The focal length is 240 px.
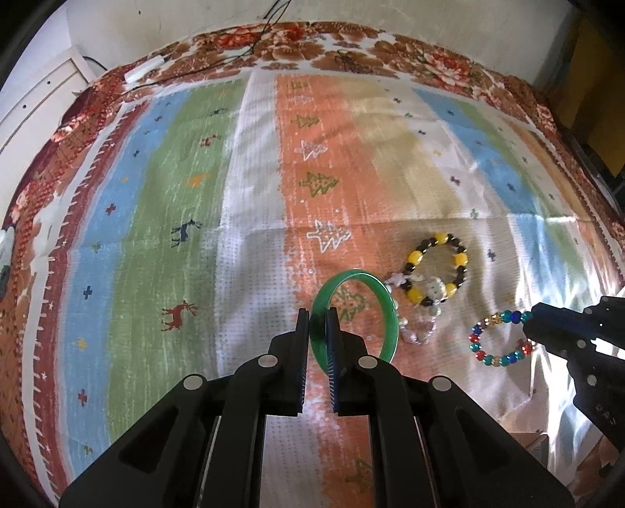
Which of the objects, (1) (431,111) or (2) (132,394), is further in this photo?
(1) (431,111)

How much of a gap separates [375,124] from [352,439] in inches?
15.49

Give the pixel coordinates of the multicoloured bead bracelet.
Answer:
[496, 340]

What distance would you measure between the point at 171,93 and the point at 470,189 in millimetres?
611

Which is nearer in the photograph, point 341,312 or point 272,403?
point 272,403

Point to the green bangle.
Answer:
(387,313)

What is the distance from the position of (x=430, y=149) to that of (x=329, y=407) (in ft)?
1.164

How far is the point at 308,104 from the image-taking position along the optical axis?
13.36 inches

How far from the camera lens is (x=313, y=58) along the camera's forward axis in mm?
465

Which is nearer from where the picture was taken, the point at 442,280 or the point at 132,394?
the point at 132,394

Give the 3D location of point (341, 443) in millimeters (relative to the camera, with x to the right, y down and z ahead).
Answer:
(19, 139, 140)

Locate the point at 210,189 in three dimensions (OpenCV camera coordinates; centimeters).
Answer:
(-11.8, -7.6, 24.1)

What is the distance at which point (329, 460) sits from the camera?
0.133 metres

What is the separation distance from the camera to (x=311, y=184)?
0.837 ft

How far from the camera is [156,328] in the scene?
16.6cm

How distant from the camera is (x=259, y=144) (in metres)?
0.282

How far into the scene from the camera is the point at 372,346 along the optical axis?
181 millimetres

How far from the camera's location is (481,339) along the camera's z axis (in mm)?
184

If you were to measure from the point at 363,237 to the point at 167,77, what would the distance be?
675 millimetres
